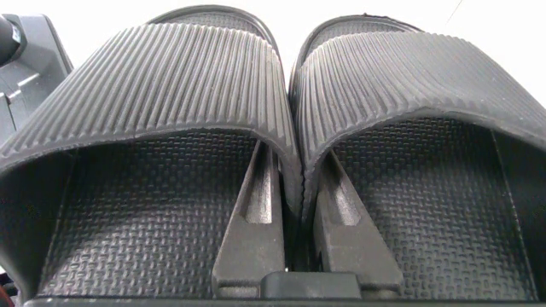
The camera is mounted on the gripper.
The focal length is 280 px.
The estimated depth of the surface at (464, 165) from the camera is 12 centimeters.
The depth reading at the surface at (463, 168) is 11 centimeters.
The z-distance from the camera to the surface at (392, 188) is 11 centimeters.
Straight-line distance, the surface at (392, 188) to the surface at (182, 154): 8 centimeters.
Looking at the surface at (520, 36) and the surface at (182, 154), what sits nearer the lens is the surface at (182, 154).
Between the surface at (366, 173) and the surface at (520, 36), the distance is 44 centimeters.
